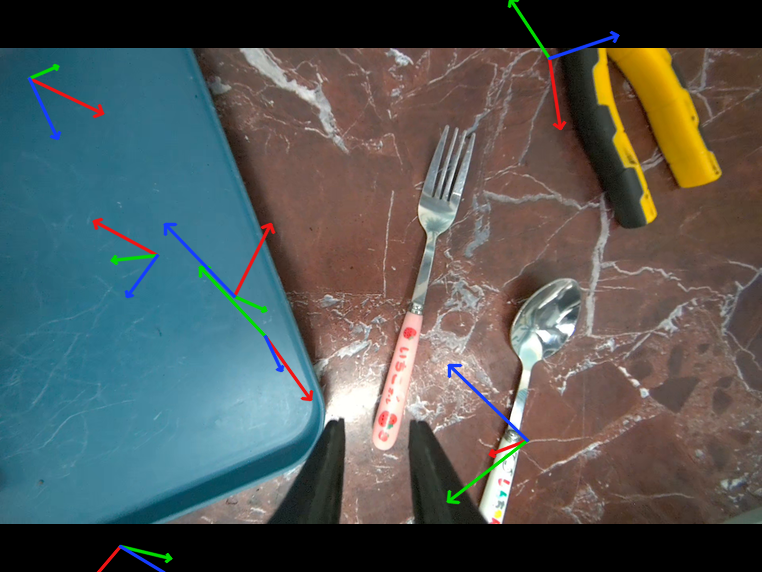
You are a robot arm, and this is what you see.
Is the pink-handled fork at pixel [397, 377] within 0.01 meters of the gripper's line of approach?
No.

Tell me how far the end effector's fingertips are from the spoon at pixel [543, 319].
Approx. 0.118 meters.

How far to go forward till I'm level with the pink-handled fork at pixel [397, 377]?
Approx. 0.056 meters.

